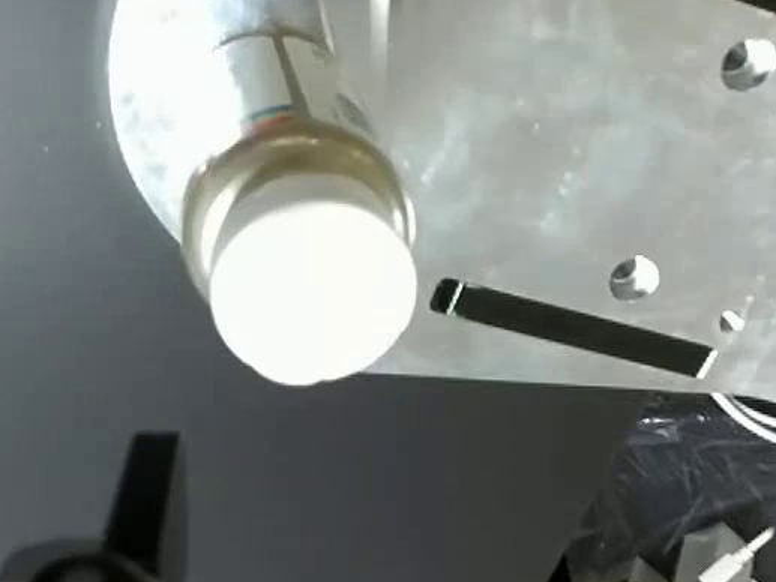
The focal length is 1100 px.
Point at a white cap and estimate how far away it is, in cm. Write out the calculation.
Location: (312, 267)
Edge pixels: (290, 174), (331, 380)
Apparent size = √((331 - 290)² + (380 - 174)²) = 210 px
Real size ≈ 3.9 cm
Distance = focal length × real size / apparent size = 1100 × 3.9 / 210 = 20.4 cm
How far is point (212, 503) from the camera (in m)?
0.393
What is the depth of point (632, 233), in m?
0.328
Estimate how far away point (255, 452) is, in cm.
38.3
